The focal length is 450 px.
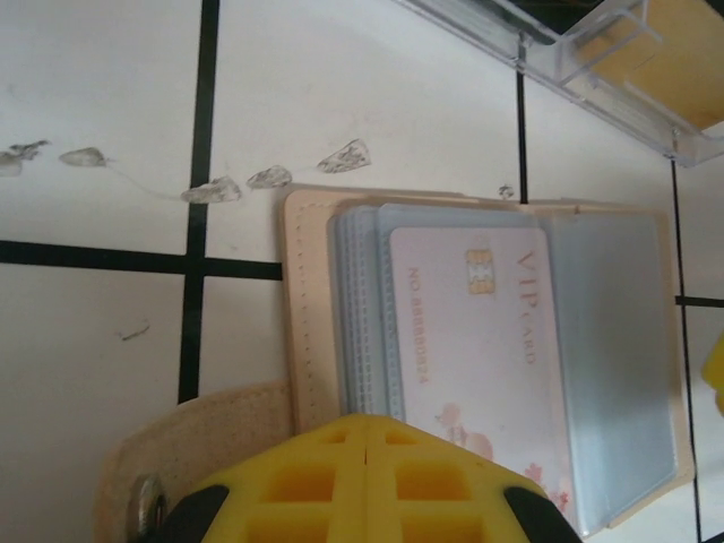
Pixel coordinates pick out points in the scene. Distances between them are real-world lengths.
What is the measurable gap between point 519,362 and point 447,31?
9.9 centimetres

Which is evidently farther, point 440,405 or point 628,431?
point 628,431

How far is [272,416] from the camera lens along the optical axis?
95mm

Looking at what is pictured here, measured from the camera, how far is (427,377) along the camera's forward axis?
0.357 feet

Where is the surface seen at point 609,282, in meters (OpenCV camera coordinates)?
(0.084, 0.003, 0.150)

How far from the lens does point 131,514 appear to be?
0.256 feet

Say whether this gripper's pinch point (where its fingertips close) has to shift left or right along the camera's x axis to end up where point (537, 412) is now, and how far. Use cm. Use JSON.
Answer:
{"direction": "right", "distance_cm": 4.9}

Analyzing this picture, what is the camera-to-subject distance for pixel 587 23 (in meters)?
0.140

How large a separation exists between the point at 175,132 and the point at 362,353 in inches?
2.44

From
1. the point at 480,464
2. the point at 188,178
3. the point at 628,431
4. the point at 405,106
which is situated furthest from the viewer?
the point at 628,431

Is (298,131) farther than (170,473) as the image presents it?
Yes

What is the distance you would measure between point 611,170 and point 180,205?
0.517ft

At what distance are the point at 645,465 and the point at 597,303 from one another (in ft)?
0.196

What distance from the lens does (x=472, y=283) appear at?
0.118 meters

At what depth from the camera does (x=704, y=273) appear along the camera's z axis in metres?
0.202

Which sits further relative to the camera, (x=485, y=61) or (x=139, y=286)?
(x=485, y=61)

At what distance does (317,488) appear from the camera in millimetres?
72

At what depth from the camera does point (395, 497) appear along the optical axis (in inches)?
2.43

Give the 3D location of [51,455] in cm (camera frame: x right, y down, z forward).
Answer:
(-5.3, 3.1, 7.6)

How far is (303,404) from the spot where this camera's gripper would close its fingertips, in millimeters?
15

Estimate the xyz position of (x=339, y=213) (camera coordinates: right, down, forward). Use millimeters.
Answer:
(-5, -15, 107)

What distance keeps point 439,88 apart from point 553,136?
0.168 ft

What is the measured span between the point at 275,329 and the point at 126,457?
36mm

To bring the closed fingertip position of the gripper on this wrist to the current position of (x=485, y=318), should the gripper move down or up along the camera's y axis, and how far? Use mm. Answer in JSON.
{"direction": "up", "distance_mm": 22}

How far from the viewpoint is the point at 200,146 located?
0.093m

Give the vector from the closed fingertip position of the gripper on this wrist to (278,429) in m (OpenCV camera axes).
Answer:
(-0.019, -0.001, 0.002)

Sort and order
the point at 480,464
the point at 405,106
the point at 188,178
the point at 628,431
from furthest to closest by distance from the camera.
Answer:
the point at 628,431, the point at 405,106, the point at 188,178, the point at 480,464
